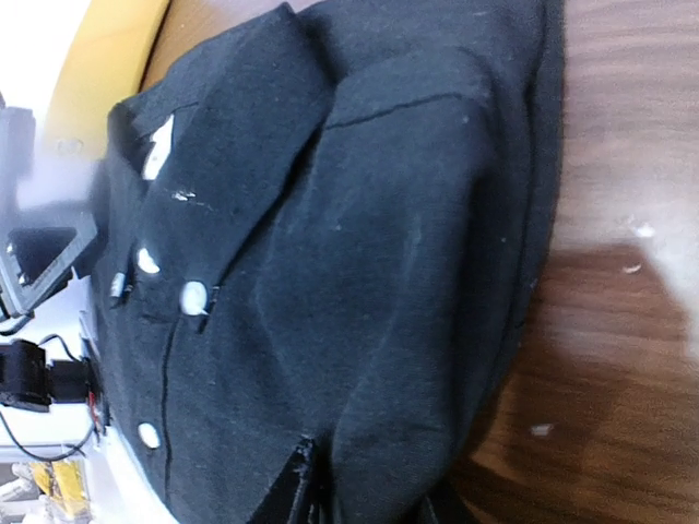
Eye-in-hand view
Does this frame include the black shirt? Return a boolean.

true

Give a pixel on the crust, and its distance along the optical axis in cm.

no crust in view

